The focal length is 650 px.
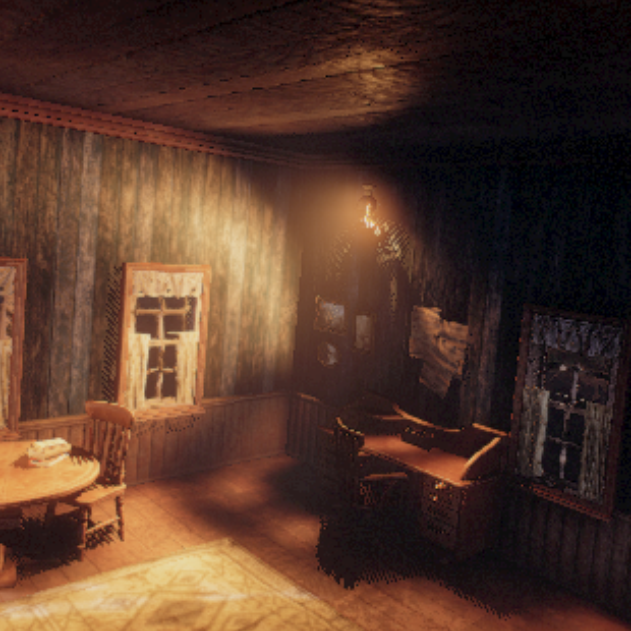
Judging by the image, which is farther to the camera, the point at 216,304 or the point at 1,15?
the point at 216,304

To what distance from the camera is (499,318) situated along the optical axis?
6295mm

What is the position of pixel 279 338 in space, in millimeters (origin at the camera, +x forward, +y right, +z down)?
(8541, -432, 285)

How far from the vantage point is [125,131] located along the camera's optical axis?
22.1 feet

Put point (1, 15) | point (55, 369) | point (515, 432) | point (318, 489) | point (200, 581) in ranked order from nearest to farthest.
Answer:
point (1, 15) → point (200, 581) → point (515, 432) → point (55, 369) → point (318, 489)

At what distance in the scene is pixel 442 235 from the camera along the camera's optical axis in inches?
268

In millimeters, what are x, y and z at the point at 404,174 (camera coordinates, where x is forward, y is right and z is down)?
(7194, 1014, -1601)

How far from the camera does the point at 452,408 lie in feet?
22.2

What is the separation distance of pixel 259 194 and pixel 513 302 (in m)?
3.45

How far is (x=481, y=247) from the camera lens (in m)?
6.44

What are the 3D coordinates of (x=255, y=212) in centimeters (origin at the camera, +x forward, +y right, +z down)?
(799, -71, -128)

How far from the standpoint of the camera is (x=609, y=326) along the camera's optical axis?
17.7 feet

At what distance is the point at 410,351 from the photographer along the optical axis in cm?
718

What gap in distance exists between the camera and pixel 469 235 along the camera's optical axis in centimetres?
655

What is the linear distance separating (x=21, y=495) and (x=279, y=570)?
2.21 meters

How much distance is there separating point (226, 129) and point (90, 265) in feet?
6.49

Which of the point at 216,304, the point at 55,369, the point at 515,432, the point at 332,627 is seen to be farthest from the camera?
the point at 216,304

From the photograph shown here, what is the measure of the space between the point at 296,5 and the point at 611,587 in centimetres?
522

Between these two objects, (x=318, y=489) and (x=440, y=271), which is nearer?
(x=440, y=271)

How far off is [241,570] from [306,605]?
0.73 metres

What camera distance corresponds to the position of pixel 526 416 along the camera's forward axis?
19.8 ft

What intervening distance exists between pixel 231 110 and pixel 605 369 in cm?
1568

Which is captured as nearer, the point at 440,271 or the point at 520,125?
the point at 520,125
